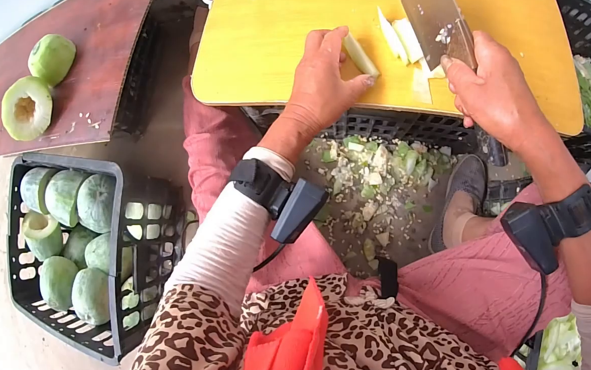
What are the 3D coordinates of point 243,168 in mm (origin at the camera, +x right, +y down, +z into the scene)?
(-51, -16, 302)

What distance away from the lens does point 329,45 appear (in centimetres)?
32.0

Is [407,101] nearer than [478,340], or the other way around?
[478,340]

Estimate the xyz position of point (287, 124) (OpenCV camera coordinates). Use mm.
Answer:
(-9, -63, 318)

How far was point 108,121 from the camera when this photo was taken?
0.44m

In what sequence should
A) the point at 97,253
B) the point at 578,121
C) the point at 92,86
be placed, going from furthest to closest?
the point at 97,253 > the point at 92,86 > the point at 578,121

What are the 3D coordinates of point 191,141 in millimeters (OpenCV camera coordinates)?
(-187, -79, 532)

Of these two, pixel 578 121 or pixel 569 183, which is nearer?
pixel 569 183

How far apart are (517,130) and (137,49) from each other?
0.80m

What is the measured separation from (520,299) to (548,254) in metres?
0.09

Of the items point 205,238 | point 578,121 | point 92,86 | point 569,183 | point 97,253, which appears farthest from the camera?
point 97,253

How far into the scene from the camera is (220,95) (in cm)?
40.4

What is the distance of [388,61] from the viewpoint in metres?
0.37

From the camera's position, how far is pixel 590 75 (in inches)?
22.02

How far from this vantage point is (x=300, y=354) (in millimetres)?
176

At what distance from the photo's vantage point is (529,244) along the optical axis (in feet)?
0.66

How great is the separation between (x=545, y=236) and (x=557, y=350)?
1.413ft

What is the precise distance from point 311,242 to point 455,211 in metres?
0.30

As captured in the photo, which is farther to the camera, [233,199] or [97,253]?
[97,253]

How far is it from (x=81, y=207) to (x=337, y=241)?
57.2 centimetres

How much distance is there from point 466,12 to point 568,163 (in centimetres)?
31.7

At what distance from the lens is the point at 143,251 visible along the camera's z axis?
55.4 cm

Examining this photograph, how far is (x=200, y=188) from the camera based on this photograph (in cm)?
50.5
